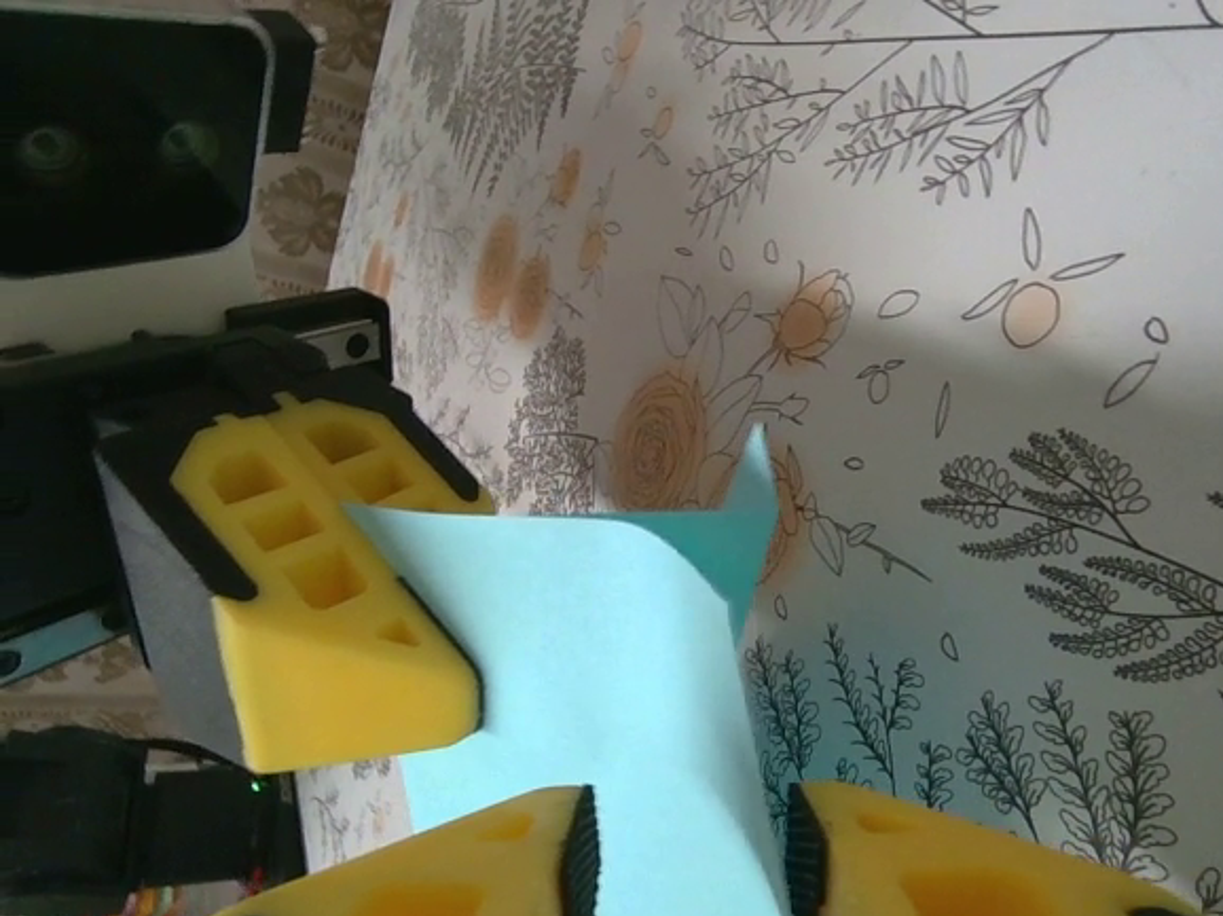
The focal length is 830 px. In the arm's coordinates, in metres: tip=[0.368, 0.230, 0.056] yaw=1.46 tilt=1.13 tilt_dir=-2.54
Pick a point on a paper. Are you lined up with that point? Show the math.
Paper: pixel (614, 635)
Where the gripper would land if lowered straight down: (941, 806)
Error right in the picture ≈ -0.014 m
Error up in the picture ≈ 0.023 m
Picture right, in the arm's axes = (cos(yaw), sin(yaw)) = (cos(1.46), sin(1.46)) = (0.111, 0.994)
Picture up, in the arm's axes = (-sin(yaw), cos(yaw)) = (-0.994, 0.111)
Move = error right × picture right + error up × picture up = -0.014 × (0.111, 0.994) + 0.023 × (-0.994, 0.111) = (-0.024, -0.011) m
New position = tip + move = (0.368, 0.230) + (-0.024, -0.011) = (0.344, 0.219) m
Distance to move = √((-0.024)² + (-0.011)²) = 0.026 m
Lined up (within 0.02 m)? 0.026 ≥ 0.02, so no
